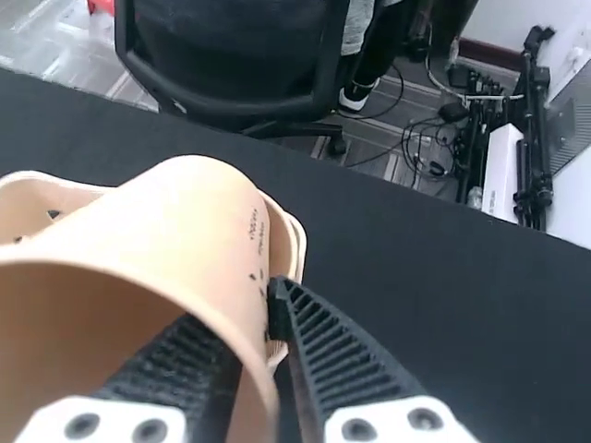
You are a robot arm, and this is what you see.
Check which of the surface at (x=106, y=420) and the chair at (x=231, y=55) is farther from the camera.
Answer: chair at (x=231, y=55)
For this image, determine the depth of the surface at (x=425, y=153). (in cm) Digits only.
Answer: 135.9
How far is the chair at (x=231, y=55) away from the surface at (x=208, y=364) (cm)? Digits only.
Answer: 73.2
